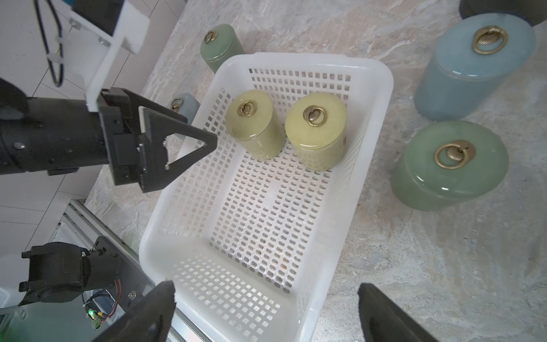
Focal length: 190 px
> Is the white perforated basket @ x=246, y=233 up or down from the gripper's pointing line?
In the gripper's own frame, the vertical direction toward the white perforated basket @ x=246, y=233 is down.
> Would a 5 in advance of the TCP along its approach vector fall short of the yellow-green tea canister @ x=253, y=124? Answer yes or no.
Yes
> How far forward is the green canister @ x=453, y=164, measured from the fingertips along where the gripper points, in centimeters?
About 11.3 cm along the axis.
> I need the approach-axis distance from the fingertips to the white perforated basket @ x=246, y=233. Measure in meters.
Close to 0.213 m.
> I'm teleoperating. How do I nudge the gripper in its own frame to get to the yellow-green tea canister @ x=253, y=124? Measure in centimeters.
Shift 2.1 cm to the left, 2.8 cm up and 23.0 cm forward.
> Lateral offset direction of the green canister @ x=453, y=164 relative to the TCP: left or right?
Right, I think.
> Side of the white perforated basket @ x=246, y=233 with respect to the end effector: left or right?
Easy: left.
